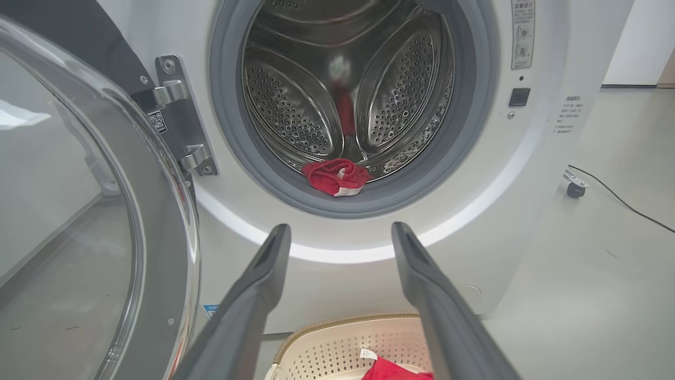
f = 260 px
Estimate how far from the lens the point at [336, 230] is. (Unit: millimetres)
Roughly 379 mm.
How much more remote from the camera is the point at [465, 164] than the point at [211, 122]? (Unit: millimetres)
by 46 mm
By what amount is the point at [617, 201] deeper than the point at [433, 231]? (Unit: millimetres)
Looks like 451 mm.
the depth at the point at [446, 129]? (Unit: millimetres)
Maybe 331 mm.
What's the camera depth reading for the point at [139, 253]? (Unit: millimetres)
204 mm from the camera.
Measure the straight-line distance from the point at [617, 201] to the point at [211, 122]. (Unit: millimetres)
About 1232 mm, straight-line.
